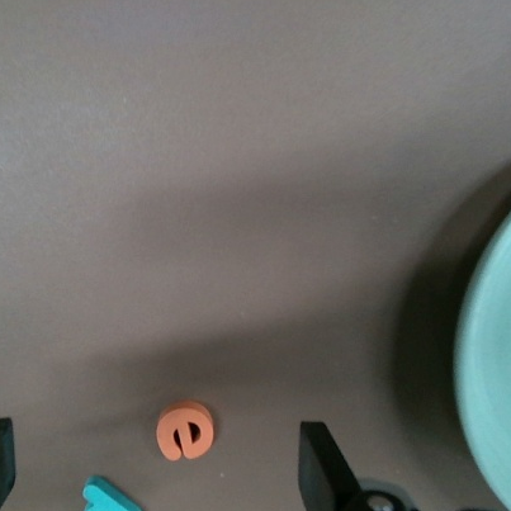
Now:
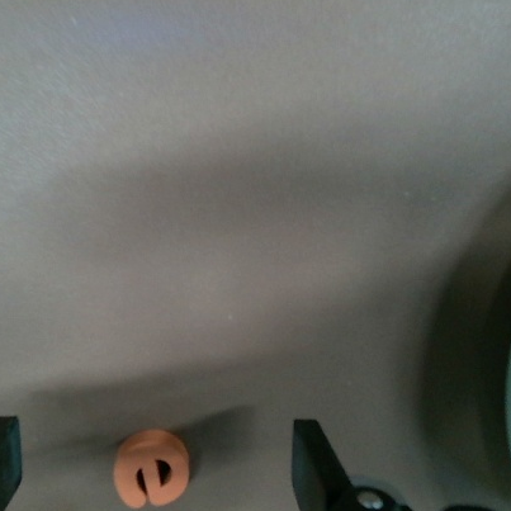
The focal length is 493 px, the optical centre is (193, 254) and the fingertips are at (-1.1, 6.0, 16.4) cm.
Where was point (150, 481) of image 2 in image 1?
[184, 439]
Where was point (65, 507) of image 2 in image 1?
[119, 460]
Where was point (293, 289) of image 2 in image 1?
[290, 291]
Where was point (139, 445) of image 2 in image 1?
[175, 410]
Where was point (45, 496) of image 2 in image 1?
[102, 451]
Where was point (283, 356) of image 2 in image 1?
[284, 343]
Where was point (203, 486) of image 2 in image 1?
[225, 444]
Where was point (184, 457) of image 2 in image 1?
[209, 421]
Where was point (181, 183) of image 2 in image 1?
[195, 205]
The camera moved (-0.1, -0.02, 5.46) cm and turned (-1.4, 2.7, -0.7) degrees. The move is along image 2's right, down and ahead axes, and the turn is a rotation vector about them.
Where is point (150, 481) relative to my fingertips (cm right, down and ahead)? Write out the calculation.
In image 1: (184, 439)
Lens distortion: small
Without the rotation = (184, 439) rotated by (1.4, -2.7, 0.7) degrees = (159, 425)
Shift in y = 425 − 481 = -56 px
Pixels from centre = 425 − 254 = 171 px
Depth = (focal length × move down − pixels from centre × move ahead) / shift = (493 × (-0.02) − 171 × 5.46) / (-56) = (-9.86 − 933.66) / (-56) = -943.52 / (-56) = 16.8 cm
Right of the camera = (x − centre x) × depth / focal length = (150 − 193) × 16.8 / 493 = -1.5 cm
Down from the camera = (y − centre y) × depth / focal length = (481 − 254) × 16.8 / 493 = 7.7 cm
Offset = (right, down, depth) − fingertips = (-1.5, 7.7, 16.8) − (-1.1, 6.0, 16.4) = (-0.4, 1.7, 0.4) cm
Between the fingers? no
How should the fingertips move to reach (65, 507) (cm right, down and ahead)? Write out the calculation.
In image 1: (119, 460)
Lens distortion: small
Without the rotation = (119, 460) rotated by (1.4, -2.7, 0.7) degrees = (93, 447)
Shift in y = 447 − 507 = -60 px
Pixels from centre = 447 − 254 = 193 px
Depth = (focal length × move down − pixels from centre × move ahead) / shift = (493 × (-0.02) − 193 × 5.46) / (-60) = (-9.86 − 1053.78) / (-60) = -1063.64 / (-60) = 17.7 cm
Right of the camera ≈ -4.7 cm
Down from the camera ≈ 9.2 cm
Offset = (right, down, depth) − fingertips = (-4.7, 9.2, 17.7) − (-1.1, 6.0, 16.4) = (-3.6, 3.2, 1.3) cm
Between the fingers? no
